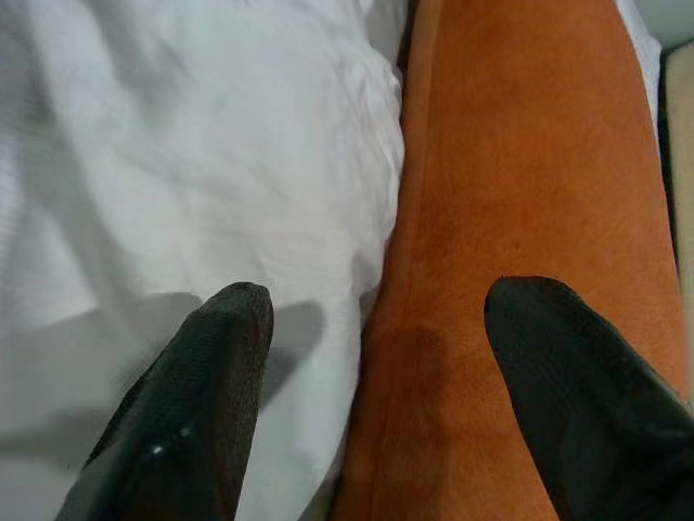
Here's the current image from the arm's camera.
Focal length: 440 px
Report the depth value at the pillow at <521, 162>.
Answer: The depth is 24.9 cm.
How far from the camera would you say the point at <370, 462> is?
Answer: 18.6 cm from the camera.
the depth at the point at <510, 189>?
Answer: I'd say 24.1 cm.
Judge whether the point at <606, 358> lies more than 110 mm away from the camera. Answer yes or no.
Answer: No.
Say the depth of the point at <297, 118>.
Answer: I'd estimate 17.9 cm.
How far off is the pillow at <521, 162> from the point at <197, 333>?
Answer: Close to 22.3 cm.
